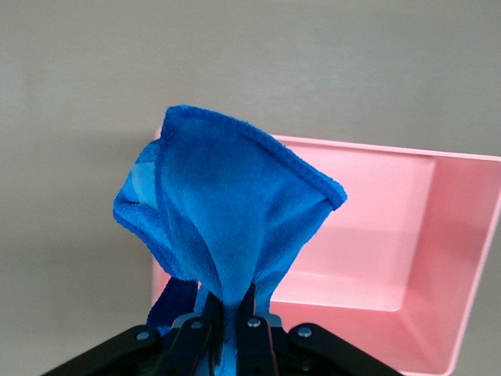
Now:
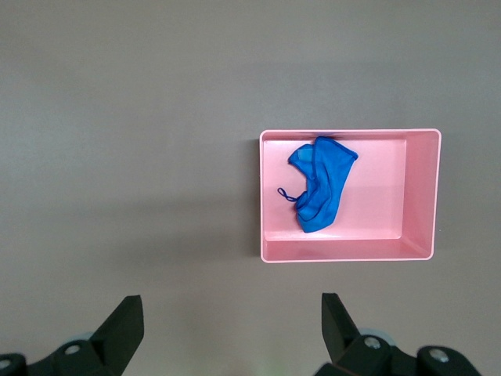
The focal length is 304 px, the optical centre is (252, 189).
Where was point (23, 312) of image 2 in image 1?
out of view
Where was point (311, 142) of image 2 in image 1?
hidden
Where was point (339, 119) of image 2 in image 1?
[325, 112]
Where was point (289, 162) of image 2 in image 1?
hidden
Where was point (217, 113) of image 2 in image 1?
[114, 78]
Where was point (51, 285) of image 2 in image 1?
out of view
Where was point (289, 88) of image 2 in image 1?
[243, 48]
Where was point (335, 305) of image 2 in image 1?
on the gripper
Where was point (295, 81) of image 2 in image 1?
[255, 36]
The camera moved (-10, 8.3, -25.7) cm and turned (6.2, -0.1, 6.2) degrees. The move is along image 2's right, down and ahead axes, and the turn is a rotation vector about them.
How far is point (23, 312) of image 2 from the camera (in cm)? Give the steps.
Same point in image 1: out of view, so can't triangulate
Estimated depth: about 67.8 cm
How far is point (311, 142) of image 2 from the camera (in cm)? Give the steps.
Same point in image 1: hidden, so can't triangulate
Estimated depth: about 62.3 cm
